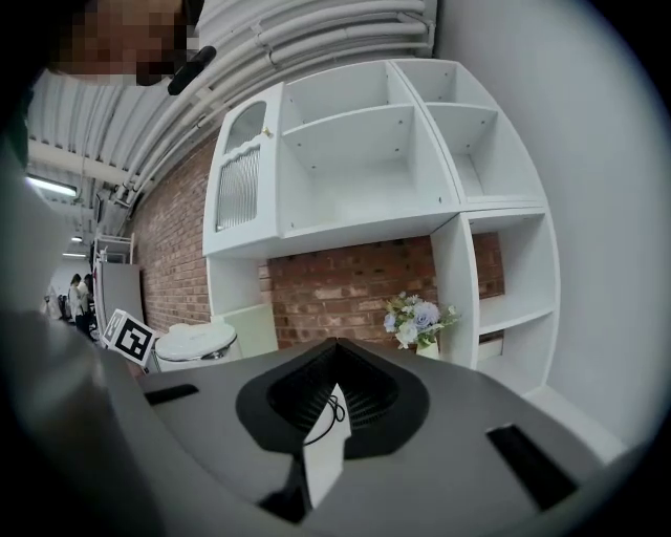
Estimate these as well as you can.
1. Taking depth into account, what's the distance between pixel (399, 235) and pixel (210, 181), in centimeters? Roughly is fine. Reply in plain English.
I get 68 centimetres.
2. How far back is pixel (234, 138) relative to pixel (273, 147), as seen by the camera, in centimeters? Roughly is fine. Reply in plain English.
The gap is 6 centimetres.
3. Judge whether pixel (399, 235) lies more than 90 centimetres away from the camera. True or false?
false
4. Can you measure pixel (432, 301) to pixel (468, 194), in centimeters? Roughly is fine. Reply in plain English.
Close to 44 centimetres.
